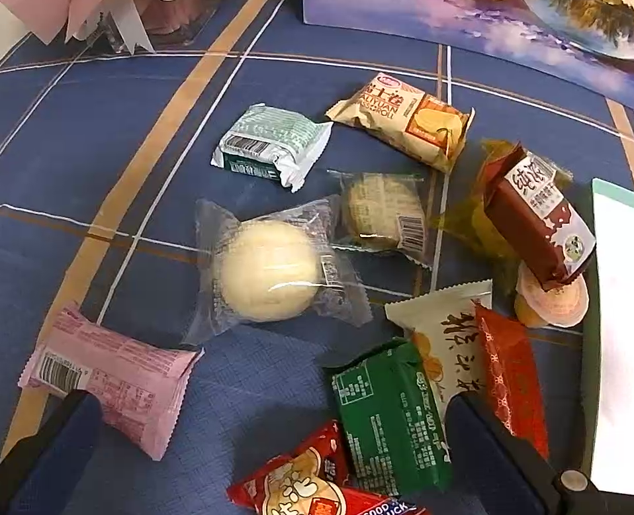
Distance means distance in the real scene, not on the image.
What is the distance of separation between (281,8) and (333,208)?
331 millimetres

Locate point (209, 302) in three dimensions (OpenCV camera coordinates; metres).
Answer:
(-0.059, 0.024, 0.215)

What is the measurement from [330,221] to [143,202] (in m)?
0.144

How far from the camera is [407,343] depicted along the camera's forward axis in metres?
0.193

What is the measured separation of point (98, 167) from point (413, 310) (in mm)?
274

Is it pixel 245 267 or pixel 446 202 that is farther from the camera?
pixel 446 202

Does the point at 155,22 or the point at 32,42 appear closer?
the point at 155,22

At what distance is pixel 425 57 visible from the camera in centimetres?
36.5

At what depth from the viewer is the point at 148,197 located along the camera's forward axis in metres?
0.284

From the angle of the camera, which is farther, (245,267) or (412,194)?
(412,194)

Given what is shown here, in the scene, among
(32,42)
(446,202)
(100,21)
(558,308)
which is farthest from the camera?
(32,42)

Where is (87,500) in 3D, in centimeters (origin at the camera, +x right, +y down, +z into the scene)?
(-13.2, 14.3, 17.8)

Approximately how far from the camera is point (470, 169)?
0.953 feet

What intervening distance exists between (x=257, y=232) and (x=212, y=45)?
286 mm

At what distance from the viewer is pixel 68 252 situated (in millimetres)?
262

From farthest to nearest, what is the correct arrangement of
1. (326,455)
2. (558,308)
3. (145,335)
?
1. (145,335)
2. (558,308)
3. (326,455)

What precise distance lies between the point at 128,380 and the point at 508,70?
1.418 ft

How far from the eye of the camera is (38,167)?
1.018 feet

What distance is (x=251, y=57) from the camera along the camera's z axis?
371mm

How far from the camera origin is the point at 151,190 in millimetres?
287

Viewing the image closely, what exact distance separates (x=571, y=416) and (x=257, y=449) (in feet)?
0.622

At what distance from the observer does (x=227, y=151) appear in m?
0.277

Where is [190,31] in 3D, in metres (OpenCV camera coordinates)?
(-0.137, -0.262, 0.397)
